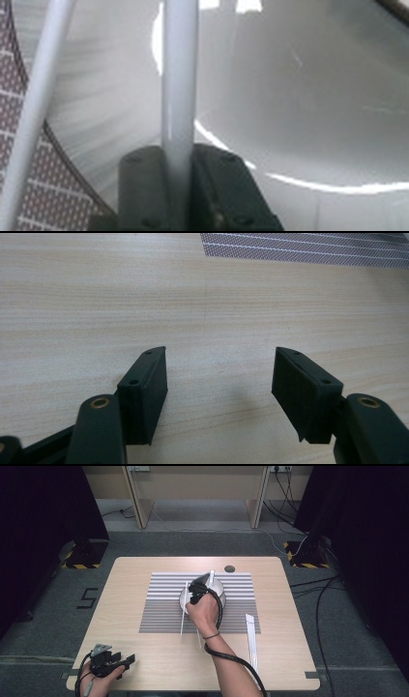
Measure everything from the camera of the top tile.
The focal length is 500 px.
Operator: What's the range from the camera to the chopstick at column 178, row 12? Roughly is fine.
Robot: 9 centimeters
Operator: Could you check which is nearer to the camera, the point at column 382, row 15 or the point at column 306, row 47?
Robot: The point at column 382, row 15
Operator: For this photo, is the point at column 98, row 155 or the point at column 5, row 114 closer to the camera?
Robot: The point at column 98, row 155
